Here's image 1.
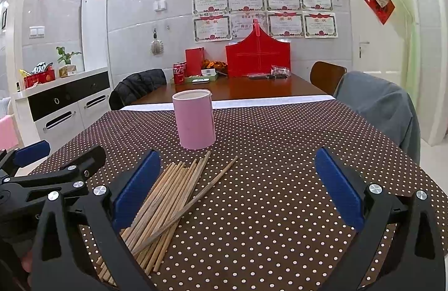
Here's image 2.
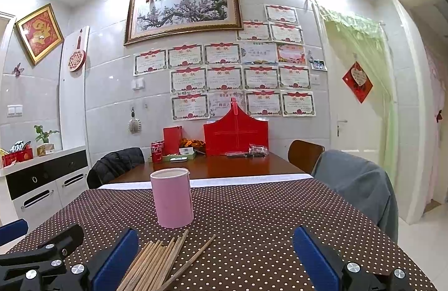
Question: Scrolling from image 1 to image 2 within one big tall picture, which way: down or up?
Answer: up

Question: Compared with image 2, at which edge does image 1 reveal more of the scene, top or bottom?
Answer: bottom

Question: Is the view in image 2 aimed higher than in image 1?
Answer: yes

